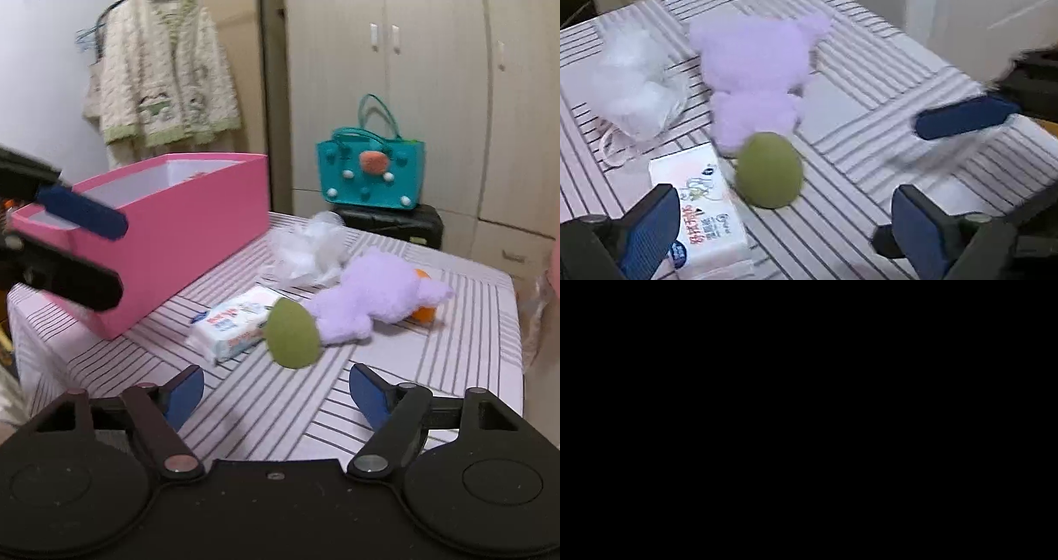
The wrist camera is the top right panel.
would the green ball seen at <770, 170> be more than 10 cm across
Answer:
No
The purple plush seen at <753, 79> and the striped table seen at <864, 79>: which of them is farther from the lens? Answer in a sentence.
Answer:
For the purple plush seen at <753, 79> versus the striped table seen at <864, 79>, the deeper object is the striped table.
